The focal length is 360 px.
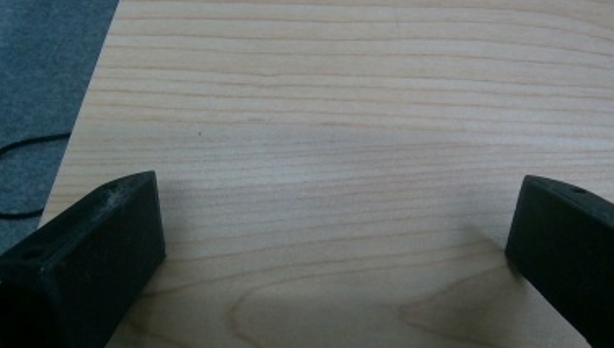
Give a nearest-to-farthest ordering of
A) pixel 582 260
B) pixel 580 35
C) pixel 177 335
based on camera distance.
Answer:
pixel 582 260
pixel 177 335
pixel 580 35

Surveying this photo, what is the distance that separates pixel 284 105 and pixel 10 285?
8.5cm

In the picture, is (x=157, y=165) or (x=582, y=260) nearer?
(x=582, y=260)

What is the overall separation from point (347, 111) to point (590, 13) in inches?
4.19

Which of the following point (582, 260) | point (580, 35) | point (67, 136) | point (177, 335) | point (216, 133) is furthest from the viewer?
point (67, 136)

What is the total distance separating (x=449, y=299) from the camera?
92 mm

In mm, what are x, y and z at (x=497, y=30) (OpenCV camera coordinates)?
(71, -54, 133)

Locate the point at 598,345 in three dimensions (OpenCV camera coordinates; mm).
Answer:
(53, 31, 65)

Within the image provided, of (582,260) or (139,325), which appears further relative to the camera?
(139,325)

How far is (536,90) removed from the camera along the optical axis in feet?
0.397

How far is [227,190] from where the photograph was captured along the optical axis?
0.104 meters

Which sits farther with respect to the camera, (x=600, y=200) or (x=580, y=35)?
(x=580, y=35)

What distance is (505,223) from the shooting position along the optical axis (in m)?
0.101

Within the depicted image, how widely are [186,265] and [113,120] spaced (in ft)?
0.181

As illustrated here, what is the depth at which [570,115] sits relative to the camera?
11.7 cm

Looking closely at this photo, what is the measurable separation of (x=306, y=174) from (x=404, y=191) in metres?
0.029

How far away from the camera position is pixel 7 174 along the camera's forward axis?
0.776 meters

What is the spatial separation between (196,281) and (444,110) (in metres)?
0.093

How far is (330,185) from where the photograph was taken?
0.105 meters

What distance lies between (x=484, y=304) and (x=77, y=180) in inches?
4.70

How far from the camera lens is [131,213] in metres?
0.072

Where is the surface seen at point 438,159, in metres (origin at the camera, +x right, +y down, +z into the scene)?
(0.040, -0.005, 0.109)

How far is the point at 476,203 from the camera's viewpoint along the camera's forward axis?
0.339 ft
